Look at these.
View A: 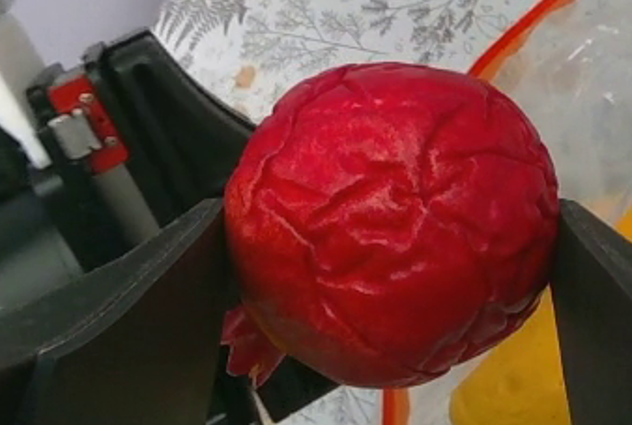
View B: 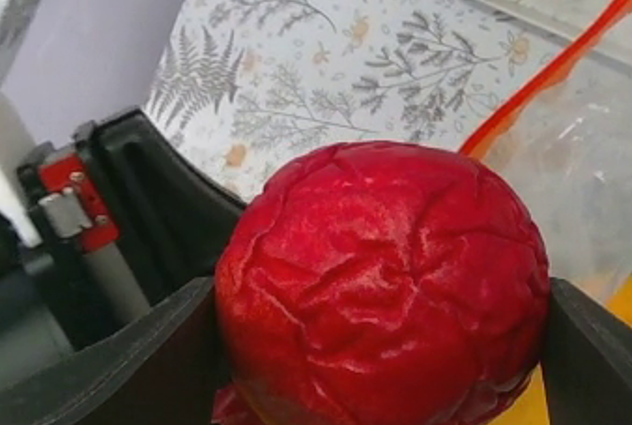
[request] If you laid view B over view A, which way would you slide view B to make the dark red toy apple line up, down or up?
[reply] up
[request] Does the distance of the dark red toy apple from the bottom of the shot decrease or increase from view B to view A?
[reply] increase
